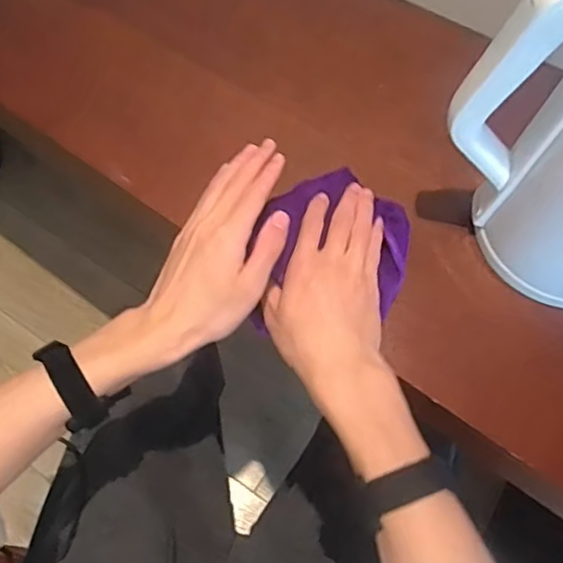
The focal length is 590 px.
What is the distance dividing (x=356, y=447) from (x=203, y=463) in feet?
1.051

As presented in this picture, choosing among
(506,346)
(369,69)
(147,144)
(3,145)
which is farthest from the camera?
(3,145)

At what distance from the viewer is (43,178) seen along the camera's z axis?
1.333m

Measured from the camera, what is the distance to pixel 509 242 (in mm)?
517

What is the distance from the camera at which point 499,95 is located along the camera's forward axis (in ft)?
1.325

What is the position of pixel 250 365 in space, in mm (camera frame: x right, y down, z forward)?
(-65, 163, 1147)

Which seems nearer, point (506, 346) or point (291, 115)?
point (506, 346)

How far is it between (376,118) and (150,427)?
398mm

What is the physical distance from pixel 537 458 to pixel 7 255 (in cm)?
122.3

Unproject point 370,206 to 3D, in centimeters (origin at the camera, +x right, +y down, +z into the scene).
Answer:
(7.5, -6.4, 52.1)

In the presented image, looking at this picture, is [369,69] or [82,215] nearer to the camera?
[369,69]

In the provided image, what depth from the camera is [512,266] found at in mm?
525

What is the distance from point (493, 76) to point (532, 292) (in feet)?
0.703

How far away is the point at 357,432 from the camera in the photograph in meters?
0.396

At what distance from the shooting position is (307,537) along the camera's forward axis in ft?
2.039

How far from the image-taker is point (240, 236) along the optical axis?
43.4 centimetres

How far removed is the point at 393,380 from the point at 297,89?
337 mm

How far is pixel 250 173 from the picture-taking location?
1.534 feet

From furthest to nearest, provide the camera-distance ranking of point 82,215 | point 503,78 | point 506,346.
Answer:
point 82,215
point 506,346
point 503,78

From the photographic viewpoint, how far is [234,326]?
1.431 ft

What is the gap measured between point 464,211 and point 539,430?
192mm

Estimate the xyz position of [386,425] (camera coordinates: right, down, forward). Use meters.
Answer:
(0.067, 0.094, 0.399)

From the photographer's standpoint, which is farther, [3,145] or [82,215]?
[82,215]
